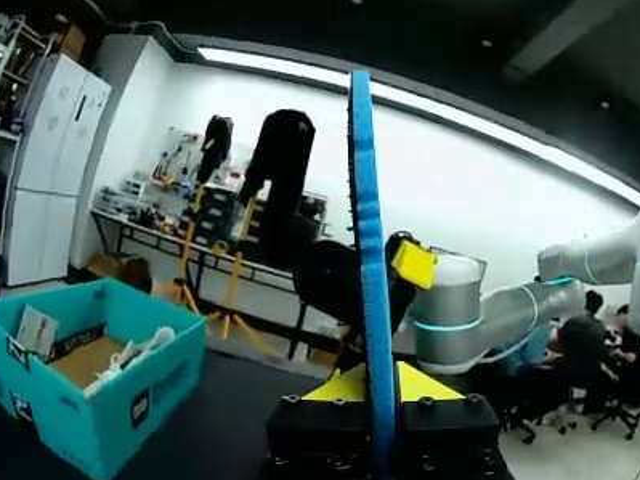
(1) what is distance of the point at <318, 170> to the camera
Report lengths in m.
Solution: ~3.221 m
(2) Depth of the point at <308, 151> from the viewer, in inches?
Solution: ~89.9 in
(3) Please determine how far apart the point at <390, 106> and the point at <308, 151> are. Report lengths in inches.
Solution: ~54.0 in
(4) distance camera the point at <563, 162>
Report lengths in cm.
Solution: ~268.6 cm
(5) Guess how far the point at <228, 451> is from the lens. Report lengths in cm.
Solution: ~48.4 cm
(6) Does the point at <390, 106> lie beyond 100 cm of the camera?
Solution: yes
